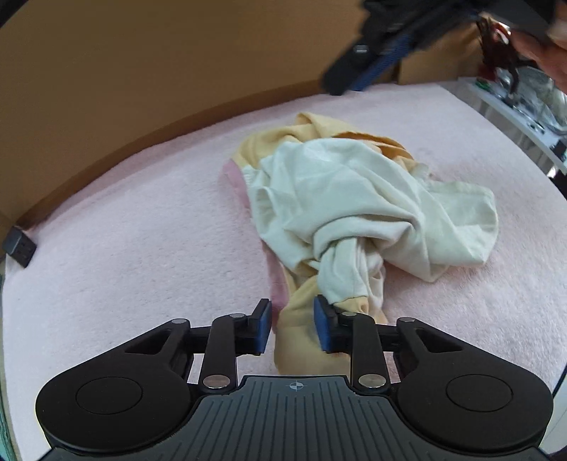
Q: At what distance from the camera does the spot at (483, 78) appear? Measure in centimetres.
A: 37.5cm
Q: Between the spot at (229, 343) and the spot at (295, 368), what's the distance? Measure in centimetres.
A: 7.2cm
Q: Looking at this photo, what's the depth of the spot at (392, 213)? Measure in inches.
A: 5.3in
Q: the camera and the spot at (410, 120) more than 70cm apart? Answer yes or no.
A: No
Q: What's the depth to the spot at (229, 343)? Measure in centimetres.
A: 7.9cm
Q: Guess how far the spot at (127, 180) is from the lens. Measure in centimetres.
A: 27.8cm
